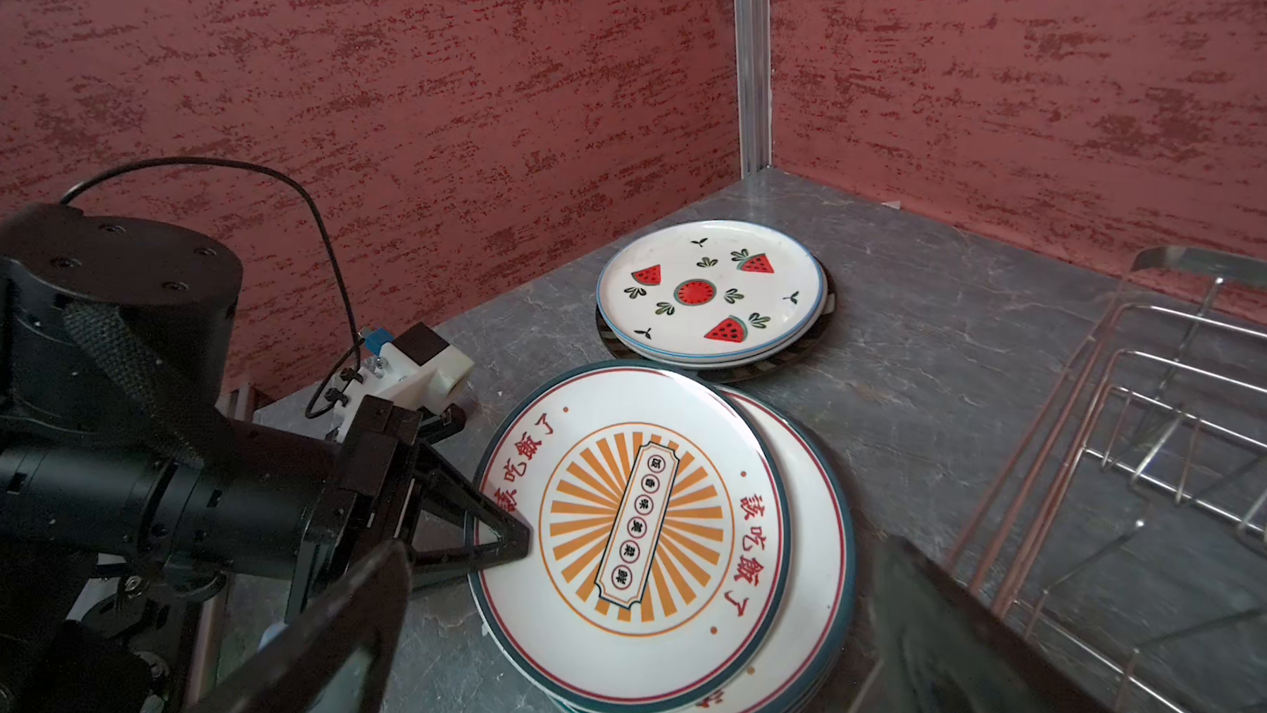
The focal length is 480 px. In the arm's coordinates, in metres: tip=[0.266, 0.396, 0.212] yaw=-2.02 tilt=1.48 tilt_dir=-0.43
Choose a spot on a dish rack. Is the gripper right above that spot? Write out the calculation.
Dish rack: at (1137, 544)
Going straight down, the gripper lands: below the image
Error right in the image ≈ 0.243 m
Error up in the image ≈ 0.095 m
Image right, in the arm's axes = (cos(yaw), sin(yaw)) = (cos(-2.02), sin(-2.02)) = (-0.434, -0.901)
Image up, in the arm's axes = (-sin(yaw), cos(yaw)) = (0.901, -0.434)
Move = error right × image right + error up × image up = 0.243 × (-0.434, -0.901) + 0.095 × (0.901, -0.434) = (-0.020, -0.260) m
New position = tip + move = (0.266, 0.396) + (-0.020, -0.260) = (0.246, 0.136) m
Length of the move = √((-0.020)² + (-0.260)²) = 0.261 m
Lined up (within 0.02 m)? 0.261 ≥ 0.02, so no
